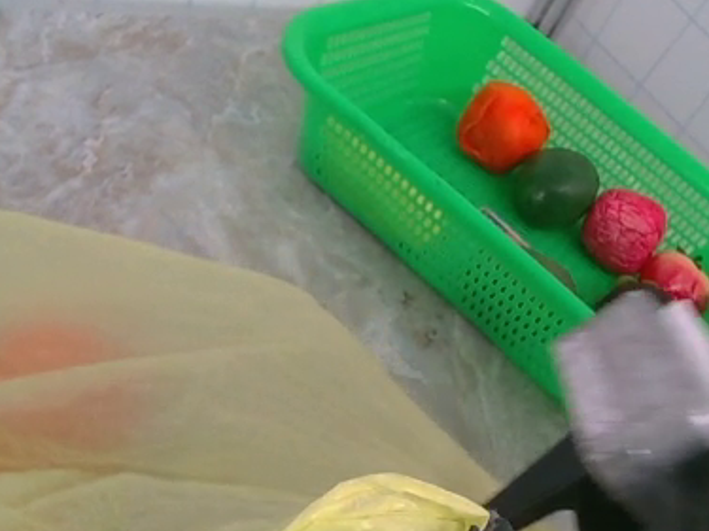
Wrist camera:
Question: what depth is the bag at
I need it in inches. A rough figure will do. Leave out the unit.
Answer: 13

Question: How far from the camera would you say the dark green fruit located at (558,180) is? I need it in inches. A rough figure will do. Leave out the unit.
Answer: 23

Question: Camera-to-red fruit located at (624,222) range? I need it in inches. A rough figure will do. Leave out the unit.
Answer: 23

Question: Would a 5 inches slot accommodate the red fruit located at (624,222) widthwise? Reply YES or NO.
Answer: YES.

